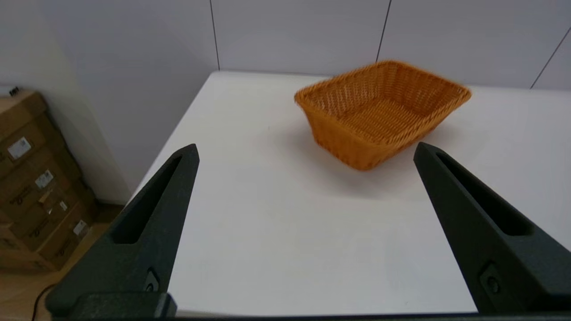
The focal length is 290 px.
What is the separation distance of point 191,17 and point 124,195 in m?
0.89

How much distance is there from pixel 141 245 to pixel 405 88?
2.059 feet

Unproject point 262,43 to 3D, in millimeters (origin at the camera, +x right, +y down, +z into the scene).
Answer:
(-67, -293, 693)

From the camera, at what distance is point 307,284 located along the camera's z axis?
0.33m

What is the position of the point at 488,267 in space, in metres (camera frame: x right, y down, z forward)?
(0.055, 0.028, 0.079)

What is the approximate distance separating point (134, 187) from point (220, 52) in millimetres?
669

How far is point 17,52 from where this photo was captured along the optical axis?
0.81 m

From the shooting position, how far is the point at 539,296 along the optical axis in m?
0.06

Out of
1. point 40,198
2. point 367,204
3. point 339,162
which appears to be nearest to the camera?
point 367,204

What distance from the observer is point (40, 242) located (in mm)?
996

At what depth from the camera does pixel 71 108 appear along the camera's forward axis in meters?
0.93

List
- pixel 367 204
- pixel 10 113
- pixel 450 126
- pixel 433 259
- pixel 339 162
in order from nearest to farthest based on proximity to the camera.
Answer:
pixel 433 259 → pixel 367 204 → pixel 339 162 → pixel 450 126 → pixel 10 113

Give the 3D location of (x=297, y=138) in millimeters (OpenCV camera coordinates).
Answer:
(15, -47, 535)

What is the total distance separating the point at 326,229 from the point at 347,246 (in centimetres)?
3.5

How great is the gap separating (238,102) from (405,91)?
0.35 meters

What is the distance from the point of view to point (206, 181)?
44.3 centimetres

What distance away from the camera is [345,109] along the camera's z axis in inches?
22.70

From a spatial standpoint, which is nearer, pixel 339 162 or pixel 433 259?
pixel 433 259

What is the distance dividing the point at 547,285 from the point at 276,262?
30.7 centimetres

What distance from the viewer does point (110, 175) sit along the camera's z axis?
1.14m

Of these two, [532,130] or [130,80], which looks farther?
[130,80]

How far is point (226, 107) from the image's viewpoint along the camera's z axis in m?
0.61

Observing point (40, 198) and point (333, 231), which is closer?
point (333, 231)
